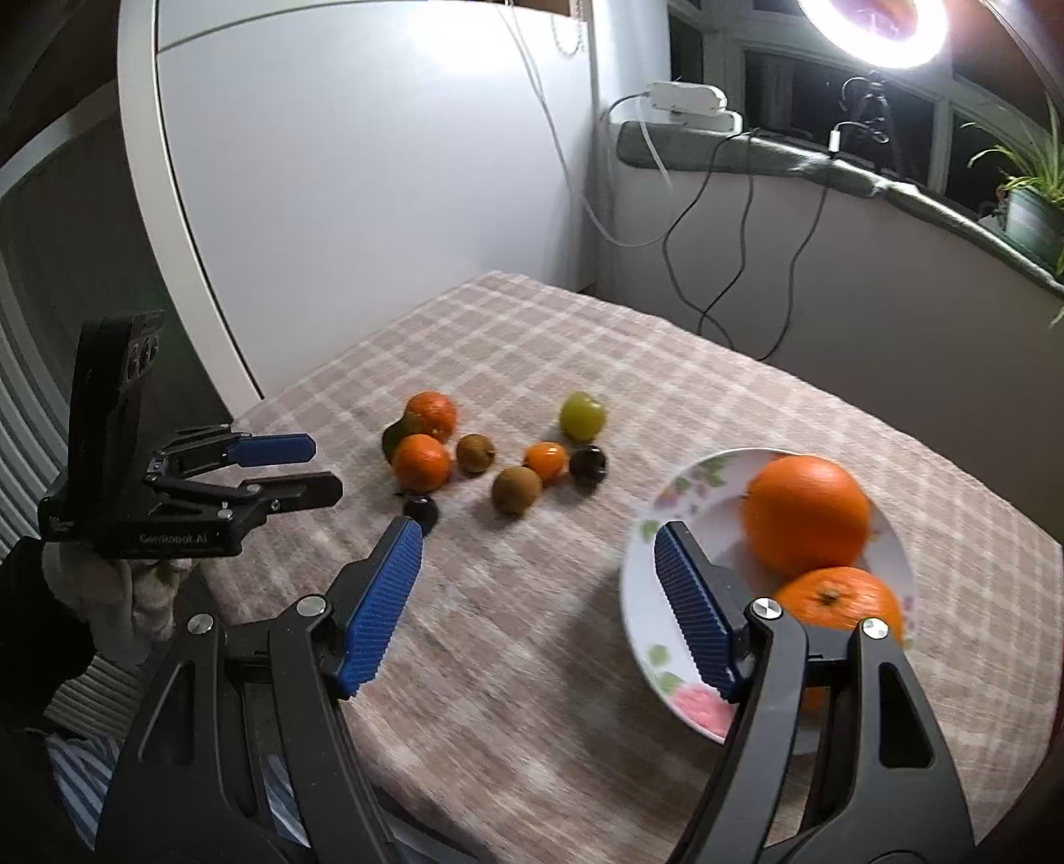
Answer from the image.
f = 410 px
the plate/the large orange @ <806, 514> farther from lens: the plate
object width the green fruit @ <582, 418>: 3 centimeters
